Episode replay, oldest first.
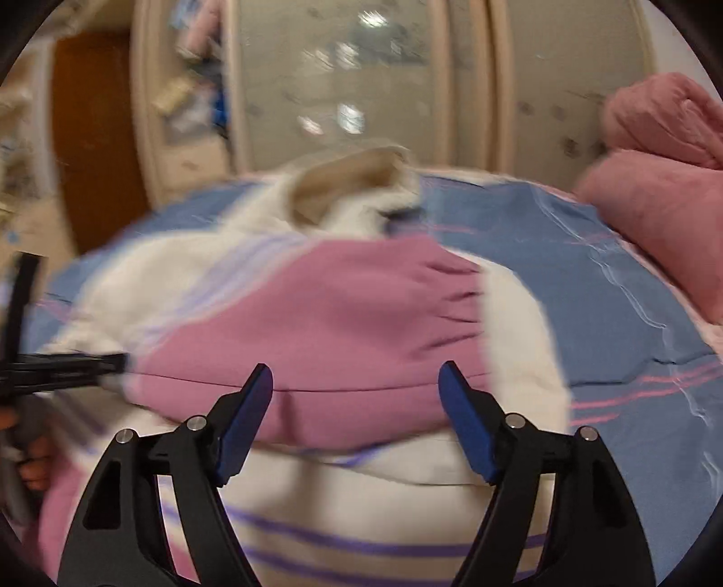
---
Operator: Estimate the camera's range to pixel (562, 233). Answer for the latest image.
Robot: about 0.443 metres
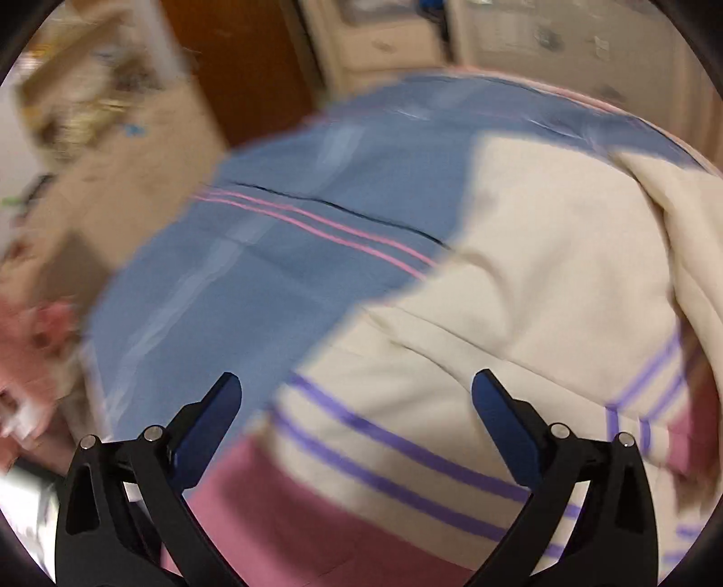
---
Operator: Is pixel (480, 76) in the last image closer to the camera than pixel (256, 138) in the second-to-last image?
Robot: yes
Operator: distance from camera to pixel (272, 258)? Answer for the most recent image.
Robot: about 0.242 metres
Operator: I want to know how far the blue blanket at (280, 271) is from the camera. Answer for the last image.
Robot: about 0.230 metres
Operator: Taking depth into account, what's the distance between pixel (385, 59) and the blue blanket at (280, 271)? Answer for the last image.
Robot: about 1.165 metres
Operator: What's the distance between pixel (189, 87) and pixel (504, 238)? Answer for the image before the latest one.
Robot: about 1.428 metres
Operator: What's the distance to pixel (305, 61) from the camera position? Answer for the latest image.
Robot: about 1.480 metres
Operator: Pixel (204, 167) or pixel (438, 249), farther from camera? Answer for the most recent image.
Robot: pixel (204, 167)
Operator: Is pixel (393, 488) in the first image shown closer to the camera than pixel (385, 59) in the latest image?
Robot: yes
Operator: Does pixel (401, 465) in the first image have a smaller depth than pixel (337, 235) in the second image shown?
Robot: yes
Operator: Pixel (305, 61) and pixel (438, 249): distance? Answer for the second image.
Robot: about 2.152 metres
